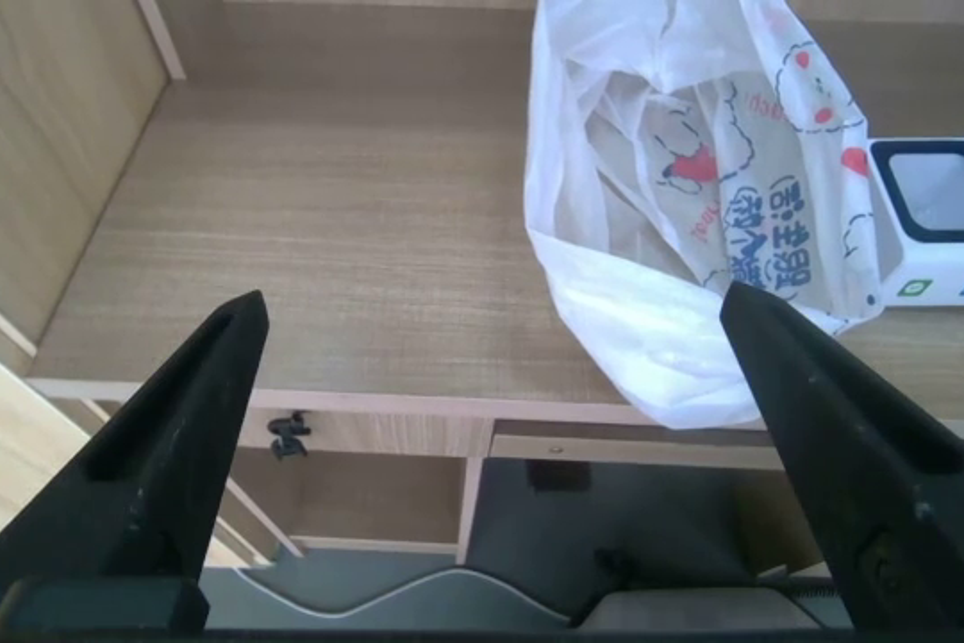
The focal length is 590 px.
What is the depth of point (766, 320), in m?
0.12
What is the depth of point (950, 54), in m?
0.64
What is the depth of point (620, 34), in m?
0.50
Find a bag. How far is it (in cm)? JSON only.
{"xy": [706, 197], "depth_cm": 49.0}
